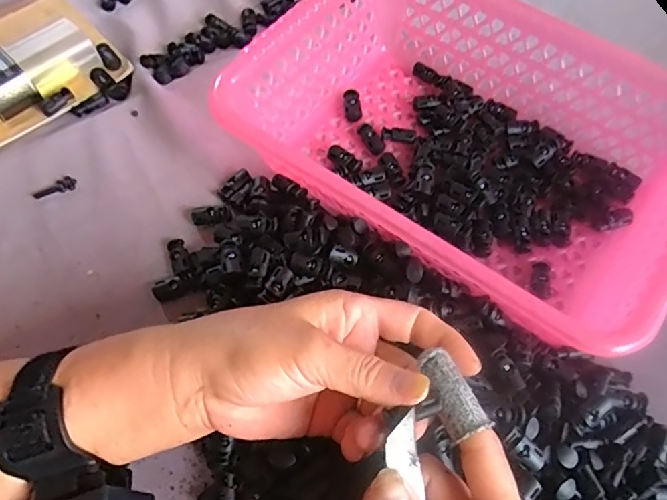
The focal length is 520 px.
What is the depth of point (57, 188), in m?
0.385
